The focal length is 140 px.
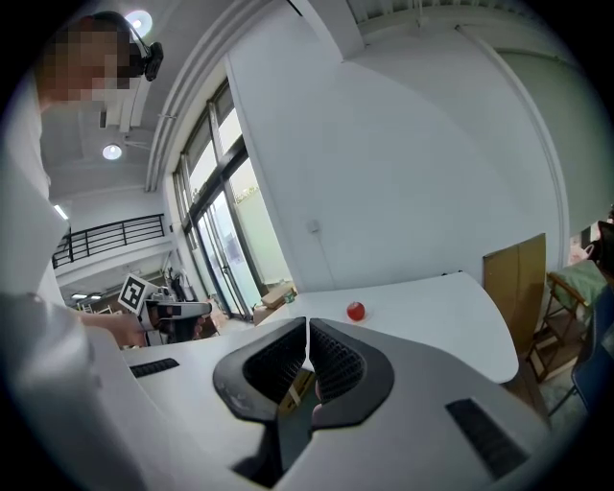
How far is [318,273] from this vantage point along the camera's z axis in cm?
109.2

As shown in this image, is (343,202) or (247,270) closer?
(343,202)

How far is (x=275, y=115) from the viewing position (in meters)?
0.967

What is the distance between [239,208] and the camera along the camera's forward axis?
1825 mm

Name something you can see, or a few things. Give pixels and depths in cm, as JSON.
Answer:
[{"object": "apple", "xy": [357, 312], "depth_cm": 55.6}]

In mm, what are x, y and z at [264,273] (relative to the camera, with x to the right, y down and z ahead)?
(-567, 388, 1831)

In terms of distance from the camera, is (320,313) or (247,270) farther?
(247,270)

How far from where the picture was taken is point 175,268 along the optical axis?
267.0 cm

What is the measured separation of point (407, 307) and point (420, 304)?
6.0 cm

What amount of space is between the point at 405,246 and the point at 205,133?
11.446ft

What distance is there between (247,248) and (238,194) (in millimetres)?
753

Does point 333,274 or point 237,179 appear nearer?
point 333,274

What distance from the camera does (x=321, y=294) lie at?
98.3 centimetres

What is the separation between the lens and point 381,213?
0.807 meters

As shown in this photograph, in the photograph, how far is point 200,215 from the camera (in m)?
2.369

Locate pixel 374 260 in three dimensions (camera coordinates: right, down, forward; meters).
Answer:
(0.430, 0.105, 0.882)

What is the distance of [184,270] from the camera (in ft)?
8.725

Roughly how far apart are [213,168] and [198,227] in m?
1.273
